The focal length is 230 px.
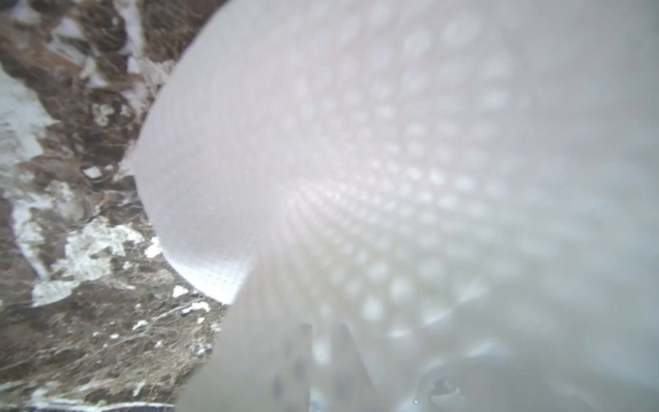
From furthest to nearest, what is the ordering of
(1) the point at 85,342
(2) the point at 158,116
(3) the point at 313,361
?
(1) the point at 85,342, (2) the point at 158,116, (3) the point at 313,361

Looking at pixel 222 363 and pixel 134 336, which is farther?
pixel 134 336

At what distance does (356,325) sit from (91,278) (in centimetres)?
13.1

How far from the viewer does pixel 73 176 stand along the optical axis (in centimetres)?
9.1

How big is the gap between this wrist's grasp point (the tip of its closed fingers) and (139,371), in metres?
0.139

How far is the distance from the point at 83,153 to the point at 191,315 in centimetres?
9.7

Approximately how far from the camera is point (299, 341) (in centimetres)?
6.4

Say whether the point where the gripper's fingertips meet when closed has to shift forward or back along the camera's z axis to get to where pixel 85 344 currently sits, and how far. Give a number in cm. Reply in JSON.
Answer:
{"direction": "forward", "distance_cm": 3.2}

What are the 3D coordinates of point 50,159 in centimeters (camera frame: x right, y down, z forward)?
(-10.2, -1.6, 8.6)

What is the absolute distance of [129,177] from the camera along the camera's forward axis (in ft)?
0.318

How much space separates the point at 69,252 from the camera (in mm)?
103

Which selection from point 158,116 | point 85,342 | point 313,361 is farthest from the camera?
point 85,342

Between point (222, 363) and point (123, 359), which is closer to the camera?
point (222, 363)

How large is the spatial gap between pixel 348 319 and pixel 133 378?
17.5 cm

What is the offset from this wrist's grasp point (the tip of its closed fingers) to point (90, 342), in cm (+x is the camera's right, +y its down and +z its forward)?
(-12.9, 2.1, 3.3)

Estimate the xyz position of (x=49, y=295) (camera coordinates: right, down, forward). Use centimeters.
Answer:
(-12.9, 4.0, 10.9)

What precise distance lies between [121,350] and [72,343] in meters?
0.023

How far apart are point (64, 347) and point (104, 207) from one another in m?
0.089

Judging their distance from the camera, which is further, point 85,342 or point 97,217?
point 85,342

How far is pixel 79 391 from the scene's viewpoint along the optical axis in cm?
14.1

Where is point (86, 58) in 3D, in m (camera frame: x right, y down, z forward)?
(-0.079, -0.046, 0.077)

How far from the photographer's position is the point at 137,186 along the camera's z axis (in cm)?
9.9

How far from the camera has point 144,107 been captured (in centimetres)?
8.8

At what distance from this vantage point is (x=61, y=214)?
0.313 feet

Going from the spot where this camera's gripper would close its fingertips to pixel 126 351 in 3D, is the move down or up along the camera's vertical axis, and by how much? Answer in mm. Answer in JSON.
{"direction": "down", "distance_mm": 32}

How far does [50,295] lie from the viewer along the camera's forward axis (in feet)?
0.358
